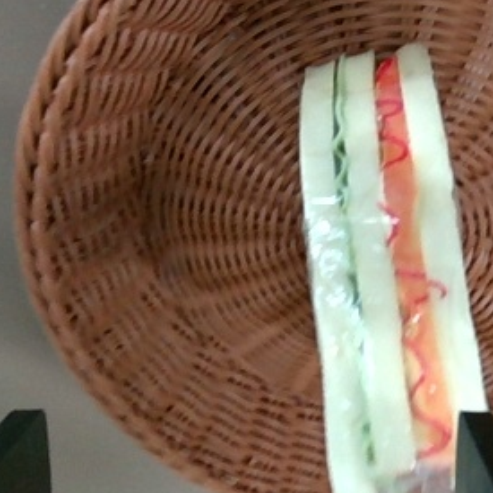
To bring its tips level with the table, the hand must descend 6.1 inches.
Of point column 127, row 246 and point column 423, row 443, point column 127, row 246 is lower.
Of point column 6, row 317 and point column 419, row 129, point column 6, row 317 is lower.
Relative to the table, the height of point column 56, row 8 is 0.0 inches.
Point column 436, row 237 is 3.1 inches above the table.
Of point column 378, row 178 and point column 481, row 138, point column 481, row 138 is lower.
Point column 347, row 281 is 3.4 inches above the table.
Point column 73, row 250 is 1.6 inches above the table.
